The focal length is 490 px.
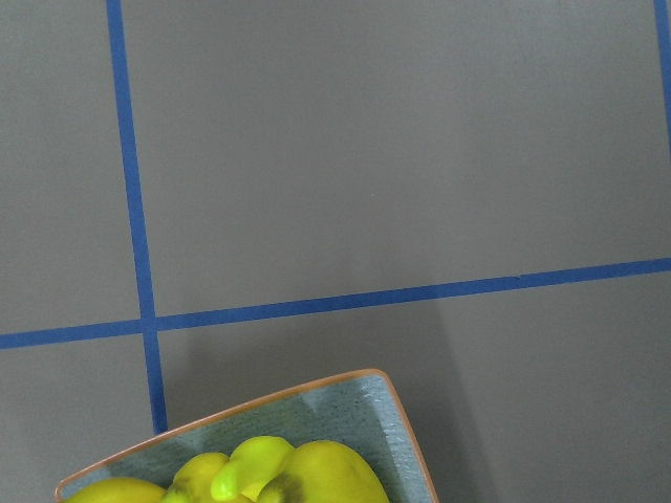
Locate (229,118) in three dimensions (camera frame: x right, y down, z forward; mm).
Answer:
(-77, -97, 352)

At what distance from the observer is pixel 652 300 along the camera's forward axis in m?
0.376

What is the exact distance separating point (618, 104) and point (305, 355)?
306 millimetres

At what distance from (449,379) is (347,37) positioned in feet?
0.871

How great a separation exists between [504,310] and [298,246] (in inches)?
6.41

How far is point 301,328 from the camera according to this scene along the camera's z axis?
35.7 cm

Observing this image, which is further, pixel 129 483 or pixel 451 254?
pixel 451 254

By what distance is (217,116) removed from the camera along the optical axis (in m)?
0.351

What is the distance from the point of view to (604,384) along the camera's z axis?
37.4cm

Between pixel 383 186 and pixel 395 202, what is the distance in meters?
0.016

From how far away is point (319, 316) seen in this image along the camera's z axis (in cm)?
35.8

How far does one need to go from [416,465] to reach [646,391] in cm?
20.6

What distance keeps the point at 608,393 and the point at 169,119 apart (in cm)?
38.9

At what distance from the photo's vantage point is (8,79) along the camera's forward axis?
34.1 centimetres

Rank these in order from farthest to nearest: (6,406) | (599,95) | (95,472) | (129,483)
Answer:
(599,95)
(6,406)
(95,472)
(129,483)

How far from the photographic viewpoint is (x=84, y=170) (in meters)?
0.345

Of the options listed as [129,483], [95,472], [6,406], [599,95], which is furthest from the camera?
[599,95]

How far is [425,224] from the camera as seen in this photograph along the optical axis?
0.363 metres

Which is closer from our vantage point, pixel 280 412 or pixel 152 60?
pixel 280 412

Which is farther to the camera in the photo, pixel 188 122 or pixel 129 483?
pixel 188 122

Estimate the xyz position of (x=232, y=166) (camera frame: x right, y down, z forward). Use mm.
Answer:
(-75, -63, 352)

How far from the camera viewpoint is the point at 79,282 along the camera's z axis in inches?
13.62

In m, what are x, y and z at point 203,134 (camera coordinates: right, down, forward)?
(-0.095, -0.086, 0.351)
